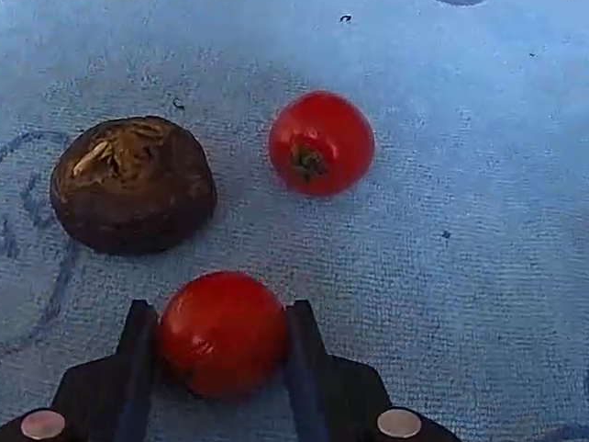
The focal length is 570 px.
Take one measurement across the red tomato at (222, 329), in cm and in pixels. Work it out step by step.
Actual span: about 2.7 cm
Opposite edges: (222, 271), (222, 400)
Span in the image = 400 - 271 = 129 px
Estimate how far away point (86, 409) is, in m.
0.085
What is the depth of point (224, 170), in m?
0.160
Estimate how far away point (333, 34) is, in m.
0.200
